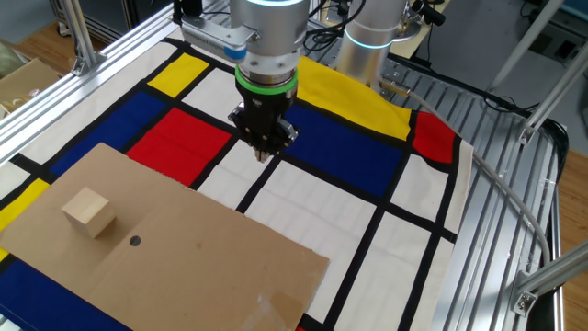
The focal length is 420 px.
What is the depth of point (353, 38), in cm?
102.2
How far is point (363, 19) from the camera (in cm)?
97.0
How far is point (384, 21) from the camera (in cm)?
95.9
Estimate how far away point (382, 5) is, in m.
0.930
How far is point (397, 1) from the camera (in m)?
0.923
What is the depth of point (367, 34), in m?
0.990
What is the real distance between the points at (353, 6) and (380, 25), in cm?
8.3
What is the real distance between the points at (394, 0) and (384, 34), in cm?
8.8
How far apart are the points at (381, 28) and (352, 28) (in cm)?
7.4
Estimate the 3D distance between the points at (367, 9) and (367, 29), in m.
0.048
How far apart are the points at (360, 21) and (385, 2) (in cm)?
7.6
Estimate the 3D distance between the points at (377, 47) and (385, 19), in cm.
7.6
